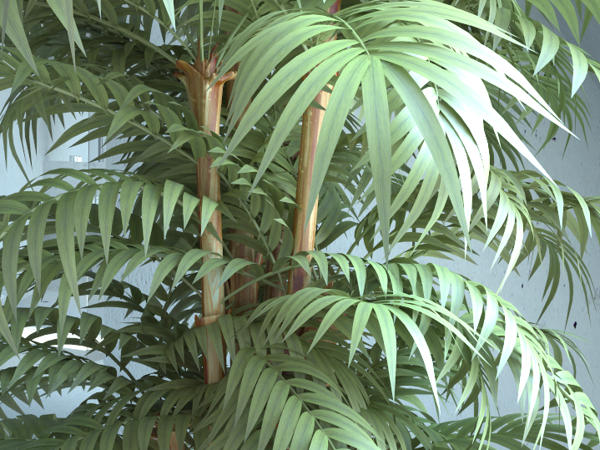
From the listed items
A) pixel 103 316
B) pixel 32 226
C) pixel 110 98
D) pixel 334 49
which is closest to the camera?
pixel 334 49

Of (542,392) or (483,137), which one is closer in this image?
(483,137)

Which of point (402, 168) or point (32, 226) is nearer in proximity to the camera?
point (32, 226)

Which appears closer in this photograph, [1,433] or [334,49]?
[334,49]

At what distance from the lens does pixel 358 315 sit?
537 millimetres

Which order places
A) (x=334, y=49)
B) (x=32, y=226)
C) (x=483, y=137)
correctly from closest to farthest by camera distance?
(x=334, y=49) → (x=483, y=137) → (x=32, y=226)

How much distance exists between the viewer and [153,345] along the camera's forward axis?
85 cm

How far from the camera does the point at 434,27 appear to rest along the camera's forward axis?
0.37 m

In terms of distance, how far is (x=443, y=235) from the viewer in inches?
32.8

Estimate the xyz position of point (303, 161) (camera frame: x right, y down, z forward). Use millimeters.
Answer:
(3, -64, 747)

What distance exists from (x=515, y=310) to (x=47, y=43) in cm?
56

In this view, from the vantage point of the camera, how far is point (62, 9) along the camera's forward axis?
0.41 m

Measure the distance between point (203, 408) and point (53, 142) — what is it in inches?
51.1

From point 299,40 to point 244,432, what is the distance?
37cm

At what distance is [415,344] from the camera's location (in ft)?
2.09

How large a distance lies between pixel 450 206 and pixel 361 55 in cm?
47

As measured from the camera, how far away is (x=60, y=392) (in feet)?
3.46

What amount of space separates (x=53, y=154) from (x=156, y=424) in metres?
1.15

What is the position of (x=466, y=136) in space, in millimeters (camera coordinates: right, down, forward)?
(109, -58, 483)

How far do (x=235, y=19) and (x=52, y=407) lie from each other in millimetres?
1425

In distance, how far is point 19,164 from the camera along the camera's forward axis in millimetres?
703

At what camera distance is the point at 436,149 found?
0.31 meters

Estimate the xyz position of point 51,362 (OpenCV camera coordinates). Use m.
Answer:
(-0.24, 0.13, 0.71)
